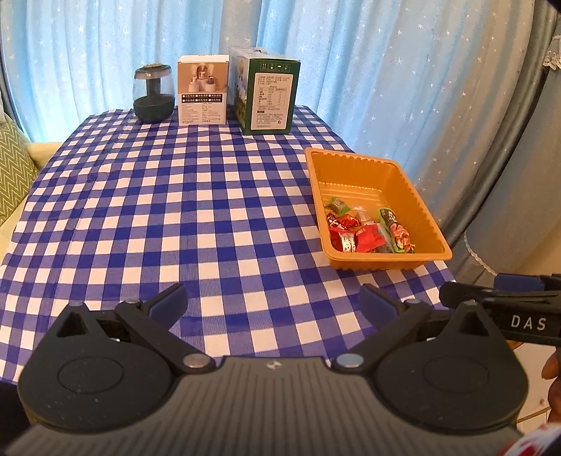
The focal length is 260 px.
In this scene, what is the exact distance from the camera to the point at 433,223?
1.241 feet

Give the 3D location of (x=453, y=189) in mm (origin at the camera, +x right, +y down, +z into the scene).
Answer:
(880, -159, 1056)

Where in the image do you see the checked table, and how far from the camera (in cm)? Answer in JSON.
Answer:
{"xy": [175, 210], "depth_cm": 42.0}

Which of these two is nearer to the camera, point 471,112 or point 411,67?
point 411,67

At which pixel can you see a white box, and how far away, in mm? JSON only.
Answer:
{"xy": [202, 91], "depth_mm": 602}

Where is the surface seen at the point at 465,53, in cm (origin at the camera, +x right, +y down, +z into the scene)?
(78.0, -68.2, 67.5)

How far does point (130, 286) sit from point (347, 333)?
0.291 m

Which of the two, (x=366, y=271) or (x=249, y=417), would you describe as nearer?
(x=249, y=417)

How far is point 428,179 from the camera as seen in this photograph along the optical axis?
114.3 centimetres

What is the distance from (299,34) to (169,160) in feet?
1.967

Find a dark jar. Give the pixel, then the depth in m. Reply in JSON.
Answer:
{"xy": [153, 93], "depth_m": 0.625}

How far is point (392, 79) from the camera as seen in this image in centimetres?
79.1

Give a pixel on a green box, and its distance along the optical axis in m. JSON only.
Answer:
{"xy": [267, 91], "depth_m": 0.568}

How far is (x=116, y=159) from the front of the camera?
50.0 cm

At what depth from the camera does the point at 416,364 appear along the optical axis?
0.172 ft

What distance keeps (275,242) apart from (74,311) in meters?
0.337

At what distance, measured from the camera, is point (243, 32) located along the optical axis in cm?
66.3

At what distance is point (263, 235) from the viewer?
406mm

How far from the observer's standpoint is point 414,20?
610 millimetres

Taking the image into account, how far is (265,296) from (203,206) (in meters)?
0.196

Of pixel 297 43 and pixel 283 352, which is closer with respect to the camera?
pixel 283 352
